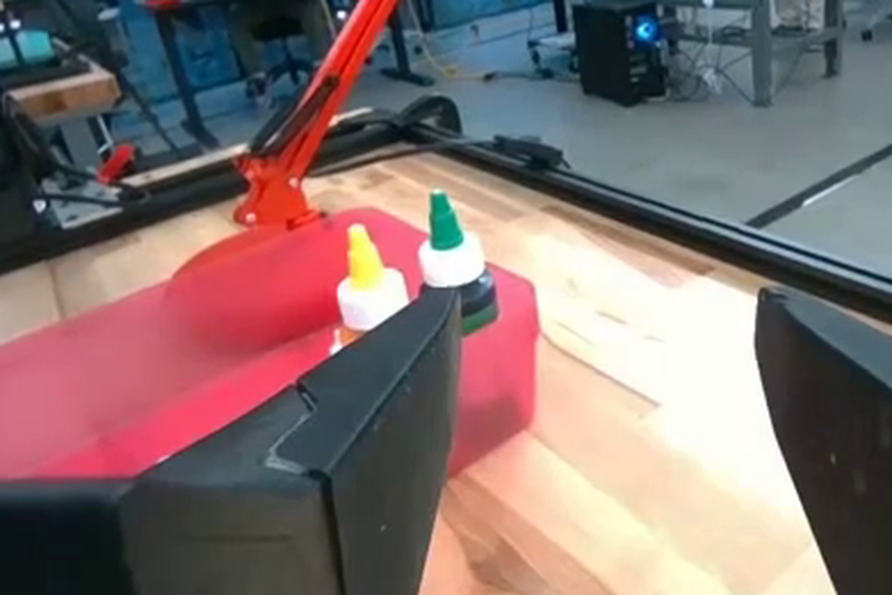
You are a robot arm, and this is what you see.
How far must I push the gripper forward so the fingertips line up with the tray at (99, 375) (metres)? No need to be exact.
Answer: 0.23 m
